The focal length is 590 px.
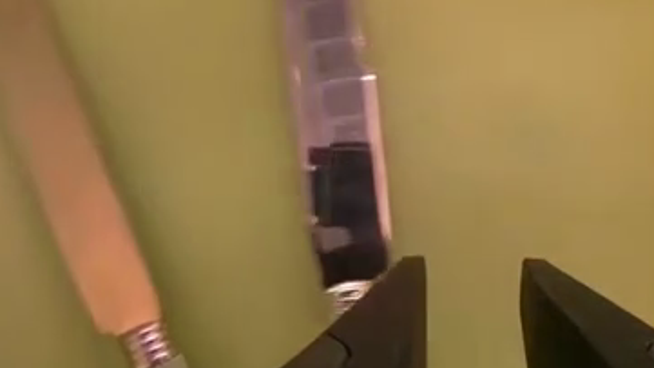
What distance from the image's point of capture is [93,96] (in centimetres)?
14.4

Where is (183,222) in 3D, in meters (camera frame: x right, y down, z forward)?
(-0.032, 0.009, 0.144)

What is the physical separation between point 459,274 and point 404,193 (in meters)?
0.024

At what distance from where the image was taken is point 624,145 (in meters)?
0.137

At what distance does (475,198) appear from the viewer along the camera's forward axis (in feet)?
0.463

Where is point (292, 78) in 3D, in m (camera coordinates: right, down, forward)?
(-0.007, -0.024, 0.137)

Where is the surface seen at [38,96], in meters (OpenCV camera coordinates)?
(-0.063, -0.019, 0.142)

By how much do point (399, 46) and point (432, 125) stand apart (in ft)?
0.069

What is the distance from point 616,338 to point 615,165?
82mm

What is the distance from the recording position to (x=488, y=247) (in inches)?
5.56

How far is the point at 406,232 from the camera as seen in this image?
14.3 cm

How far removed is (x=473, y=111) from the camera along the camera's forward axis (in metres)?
0.141

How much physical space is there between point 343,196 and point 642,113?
0.077 metres

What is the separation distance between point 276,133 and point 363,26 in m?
0.033

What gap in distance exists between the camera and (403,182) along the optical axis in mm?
143

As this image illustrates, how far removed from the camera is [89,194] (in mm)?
142

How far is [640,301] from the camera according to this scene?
13.8 cm

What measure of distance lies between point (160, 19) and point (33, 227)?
2.14 inches
